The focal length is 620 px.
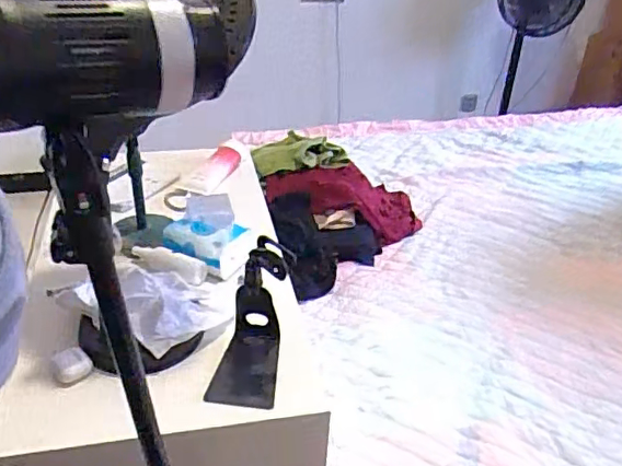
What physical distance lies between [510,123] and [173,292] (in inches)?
63.88

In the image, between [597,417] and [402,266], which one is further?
[402,266]

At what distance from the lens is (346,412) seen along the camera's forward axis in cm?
108.3

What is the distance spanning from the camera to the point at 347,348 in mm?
1227

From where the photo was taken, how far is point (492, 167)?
1.889 meters

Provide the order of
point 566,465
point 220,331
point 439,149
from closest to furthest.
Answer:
point 220,331, point 566,465, point 439,149

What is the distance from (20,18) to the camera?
30.9 centimetres

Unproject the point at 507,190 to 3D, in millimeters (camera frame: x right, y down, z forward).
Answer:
(567, -122, 1781)

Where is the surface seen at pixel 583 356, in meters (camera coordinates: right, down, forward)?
(0.553, 0.250, 1.253)

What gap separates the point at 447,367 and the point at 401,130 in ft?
3.526

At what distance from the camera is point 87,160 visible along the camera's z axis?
363 mm

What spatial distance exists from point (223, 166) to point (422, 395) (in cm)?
61.4

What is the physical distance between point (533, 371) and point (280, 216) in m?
0.646

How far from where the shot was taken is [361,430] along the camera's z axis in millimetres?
1057

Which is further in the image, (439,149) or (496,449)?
(439,149)

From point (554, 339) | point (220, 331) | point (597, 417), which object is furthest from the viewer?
point (554, 339)

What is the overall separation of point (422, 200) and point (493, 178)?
252 mm

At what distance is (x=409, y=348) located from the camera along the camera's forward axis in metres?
1.239

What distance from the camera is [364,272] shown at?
142.1cm

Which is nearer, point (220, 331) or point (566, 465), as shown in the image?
point (220, 331)

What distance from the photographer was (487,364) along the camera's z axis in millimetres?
1225

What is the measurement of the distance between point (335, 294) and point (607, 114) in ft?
4.745

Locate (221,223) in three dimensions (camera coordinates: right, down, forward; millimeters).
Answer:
(-145, -15, 999)
